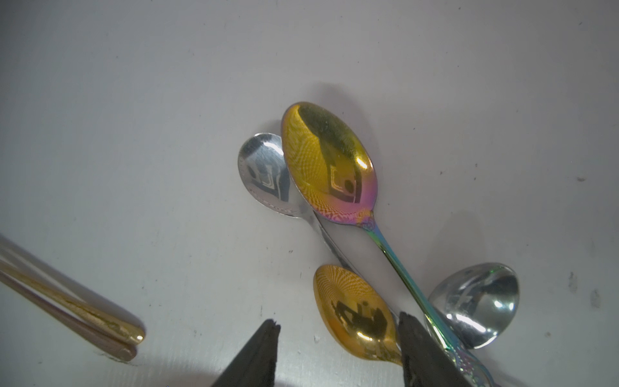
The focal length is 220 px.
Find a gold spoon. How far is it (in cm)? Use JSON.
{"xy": [355, 313], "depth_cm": 11.2}
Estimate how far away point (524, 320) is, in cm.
12.0
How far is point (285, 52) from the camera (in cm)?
14.4
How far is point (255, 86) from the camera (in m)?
0.144
